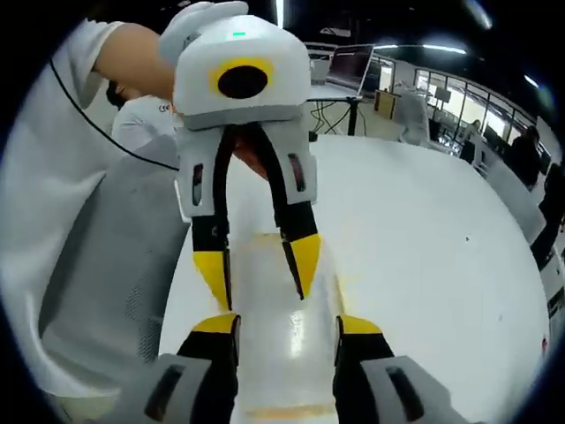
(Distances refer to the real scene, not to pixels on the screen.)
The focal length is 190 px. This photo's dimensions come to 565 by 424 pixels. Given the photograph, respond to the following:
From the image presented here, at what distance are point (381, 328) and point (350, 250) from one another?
127 millimetres

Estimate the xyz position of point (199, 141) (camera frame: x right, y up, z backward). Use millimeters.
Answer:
(-57, 55, -107)

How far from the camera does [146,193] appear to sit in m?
0.269

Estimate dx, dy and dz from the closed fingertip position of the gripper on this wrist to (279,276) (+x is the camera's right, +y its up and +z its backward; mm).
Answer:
(-17, -16, -118)

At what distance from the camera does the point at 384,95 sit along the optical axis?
3170mm

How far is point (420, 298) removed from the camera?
0.204 m

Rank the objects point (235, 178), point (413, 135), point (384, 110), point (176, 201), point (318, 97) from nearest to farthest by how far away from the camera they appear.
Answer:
1. point (176, 201)
2. point (235, 178)
3. point (318, 97)
4. point (413, 135)
5. point (384, 110)

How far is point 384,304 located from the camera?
0.208 m

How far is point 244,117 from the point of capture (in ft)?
0.334

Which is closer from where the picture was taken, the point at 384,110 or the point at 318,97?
the point at 318,97

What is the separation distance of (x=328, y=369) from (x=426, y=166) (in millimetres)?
650

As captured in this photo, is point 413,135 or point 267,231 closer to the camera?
point 267,231

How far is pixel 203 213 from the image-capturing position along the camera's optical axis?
0.113 meters

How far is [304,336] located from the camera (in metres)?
0.190

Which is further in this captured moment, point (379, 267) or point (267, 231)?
point (267, 231)

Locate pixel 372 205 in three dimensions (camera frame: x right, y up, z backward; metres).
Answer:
(0.176, 0.038, -0.339)

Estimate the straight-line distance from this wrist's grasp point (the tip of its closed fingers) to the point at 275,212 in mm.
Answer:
66

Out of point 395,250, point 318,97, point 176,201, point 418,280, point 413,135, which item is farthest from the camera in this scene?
point 413,135

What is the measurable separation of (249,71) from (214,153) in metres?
0.062

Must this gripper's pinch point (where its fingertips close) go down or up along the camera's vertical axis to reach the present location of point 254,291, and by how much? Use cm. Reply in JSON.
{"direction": "down", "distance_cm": 3.3}

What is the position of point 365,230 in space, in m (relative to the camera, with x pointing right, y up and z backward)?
(0.139, -0.010, -0.297)

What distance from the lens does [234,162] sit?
0.466m

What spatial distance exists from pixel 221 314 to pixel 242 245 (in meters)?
0.113

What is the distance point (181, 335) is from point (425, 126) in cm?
164.6

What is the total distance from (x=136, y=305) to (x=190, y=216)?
20.4cm

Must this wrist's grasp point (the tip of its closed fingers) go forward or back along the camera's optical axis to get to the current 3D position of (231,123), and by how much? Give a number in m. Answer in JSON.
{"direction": "back", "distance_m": 0.024}

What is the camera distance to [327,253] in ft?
0.884
